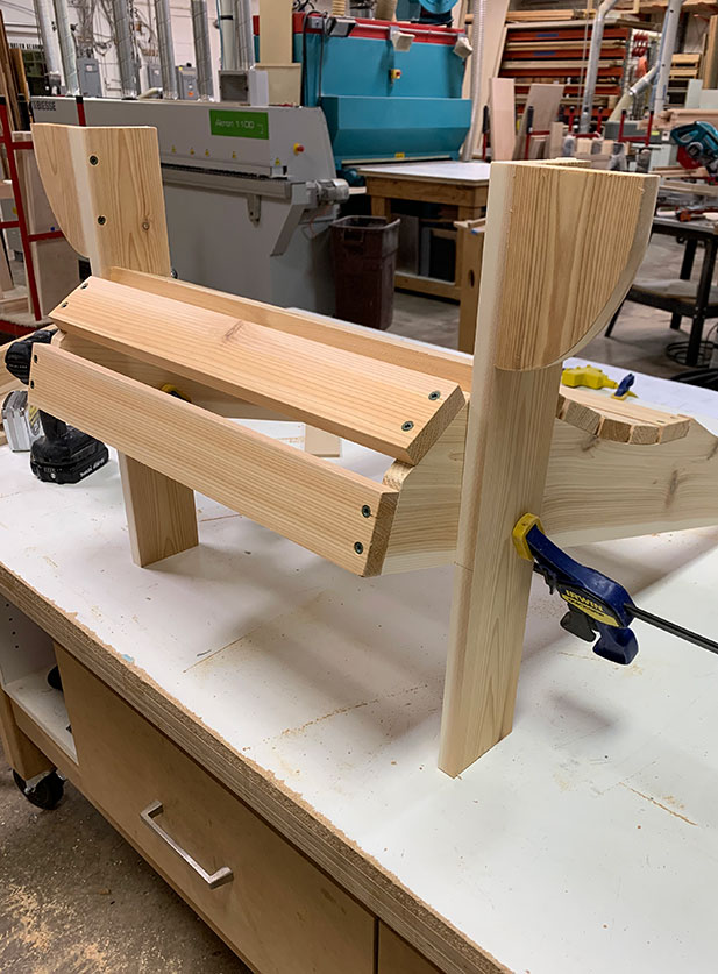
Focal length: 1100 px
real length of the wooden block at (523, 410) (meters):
0.494
